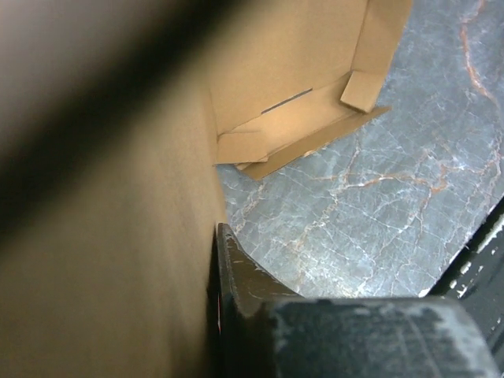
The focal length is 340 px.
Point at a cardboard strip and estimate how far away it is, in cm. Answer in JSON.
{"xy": [339, 129], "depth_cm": 28.1}
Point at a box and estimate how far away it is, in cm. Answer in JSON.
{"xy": [298, 59], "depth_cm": 25.4}
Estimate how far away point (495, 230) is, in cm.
25.9
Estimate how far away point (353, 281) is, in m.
0.250
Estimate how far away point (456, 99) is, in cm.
28.9
